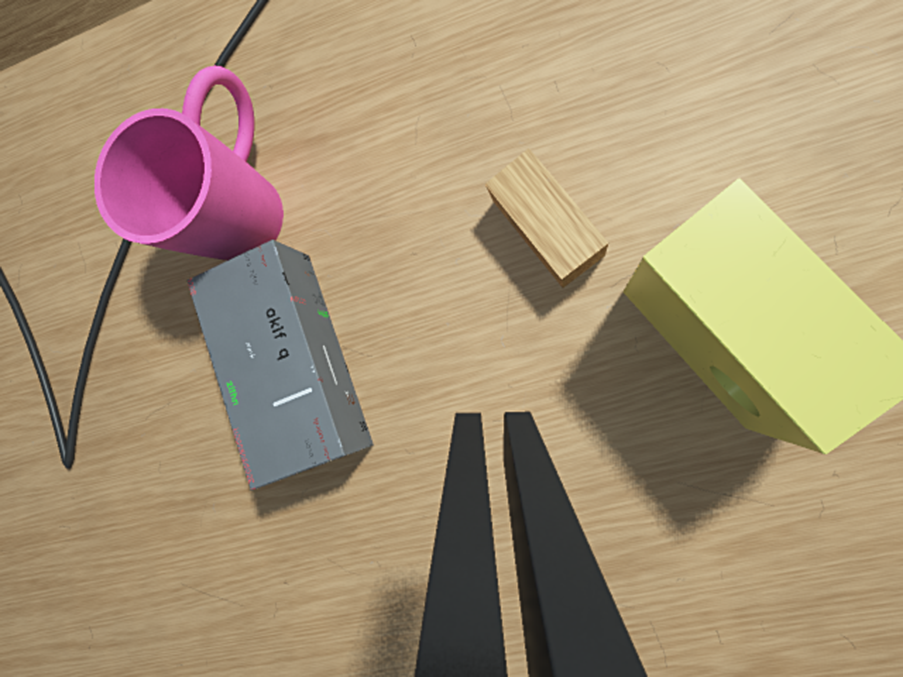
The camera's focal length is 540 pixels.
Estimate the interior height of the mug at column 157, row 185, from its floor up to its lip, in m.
0.079 m
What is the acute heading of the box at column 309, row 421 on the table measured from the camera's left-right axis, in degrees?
69°
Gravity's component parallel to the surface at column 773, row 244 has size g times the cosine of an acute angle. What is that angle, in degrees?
90°
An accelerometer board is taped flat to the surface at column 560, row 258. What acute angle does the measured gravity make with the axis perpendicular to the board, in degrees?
0°
